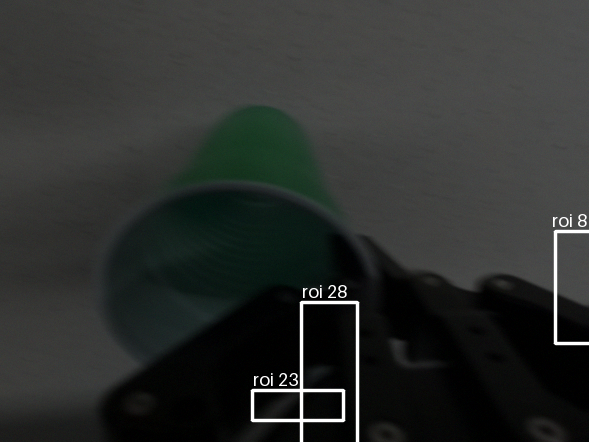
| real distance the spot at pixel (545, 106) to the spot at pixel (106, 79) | 27.4 cm. |
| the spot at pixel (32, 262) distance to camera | 31.2 cm. |
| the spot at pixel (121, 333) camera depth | 14.5 cm. |
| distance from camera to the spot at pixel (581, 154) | 31.0 cm. |
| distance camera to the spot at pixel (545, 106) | 29.4 cm. |
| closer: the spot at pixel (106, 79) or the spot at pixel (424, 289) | The spot at pixel (424, 289). |
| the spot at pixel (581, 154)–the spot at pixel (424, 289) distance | 25.0 cm. |
